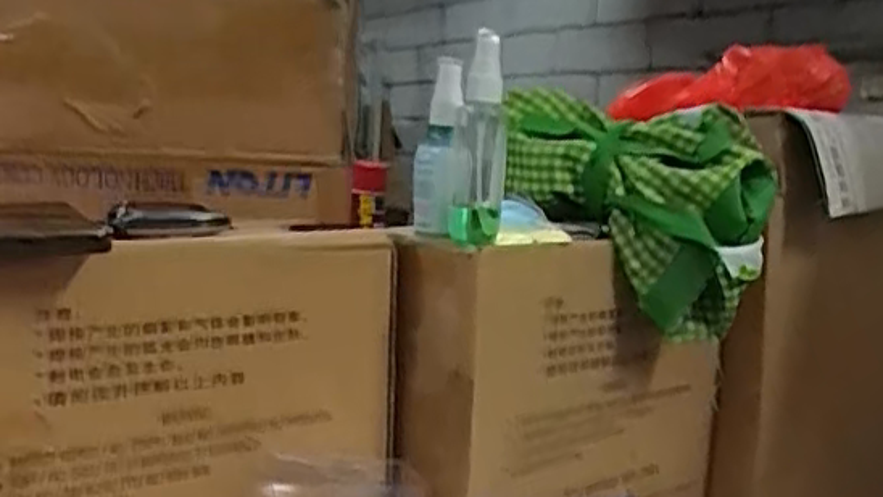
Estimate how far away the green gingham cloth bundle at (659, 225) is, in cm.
68.7
